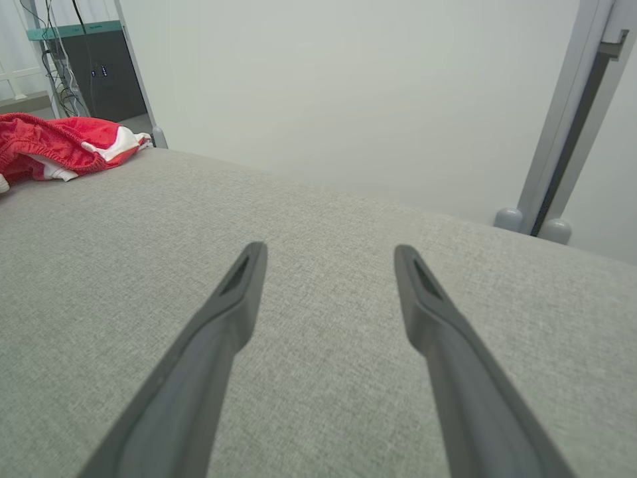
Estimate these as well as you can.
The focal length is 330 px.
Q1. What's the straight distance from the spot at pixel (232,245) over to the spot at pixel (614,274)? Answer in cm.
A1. 28.3

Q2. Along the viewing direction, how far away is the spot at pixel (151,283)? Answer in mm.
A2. 220

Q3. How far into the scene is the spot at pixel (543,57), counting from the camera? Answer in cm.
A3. 39.6

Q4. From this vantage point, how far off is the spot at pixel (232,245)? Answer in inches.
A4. 9.9

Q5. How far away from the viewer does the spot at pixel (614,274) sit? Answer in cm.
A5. 21.9

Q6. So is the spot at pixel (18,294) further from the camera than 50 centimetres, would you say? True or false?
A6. false

